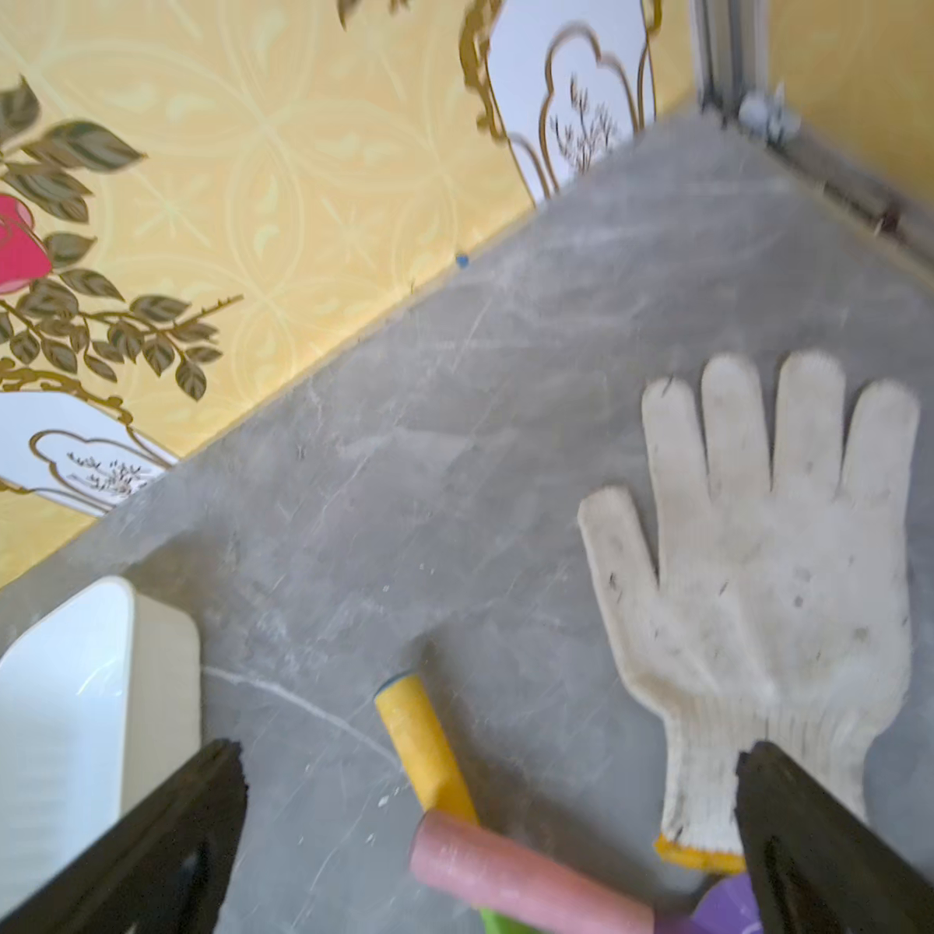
> If the picture were mirrored horizontally, on which side of the glove would the pink handle show up, left or right?
right
> Measuring the gap starting at the gripper and ending at the glove, which direction would the ruler point, from the camera's view, right or left?
right
